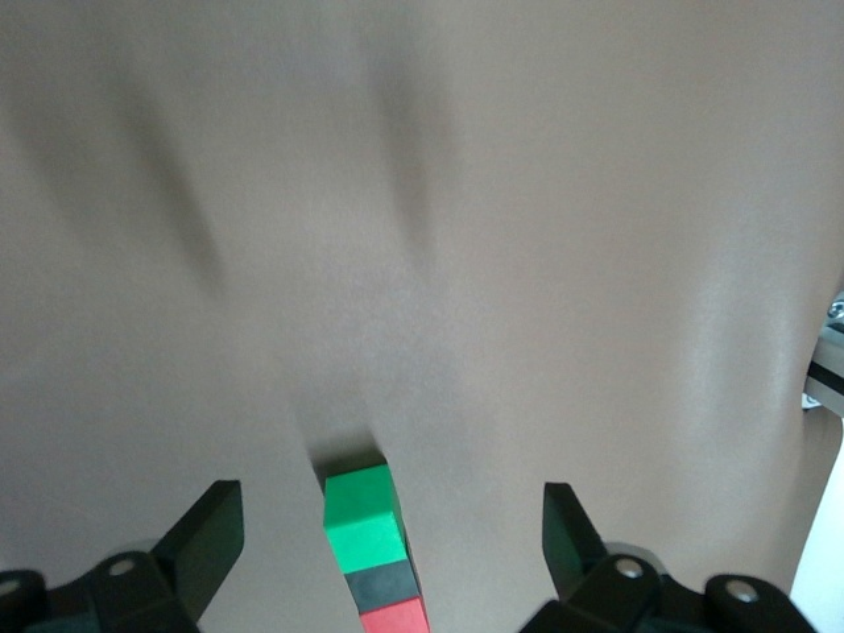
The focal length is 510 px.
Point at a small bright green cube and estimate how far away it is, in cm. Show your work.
Position in the image: (364, 530)
Opposite edges: (350, 472), (374, 567)
Span in pixels = √((374 - 350)² + (567 - 472)²) = 98 px
Physical span ≈ 4.7 cm
Depth = focal length × physical span / span in pixels = 510 × 4.7 / 98 = 24.5 cm
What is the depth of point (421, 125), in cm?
20.6
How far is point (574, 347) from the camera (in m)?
0.27
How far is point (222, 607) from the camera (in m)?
0.30
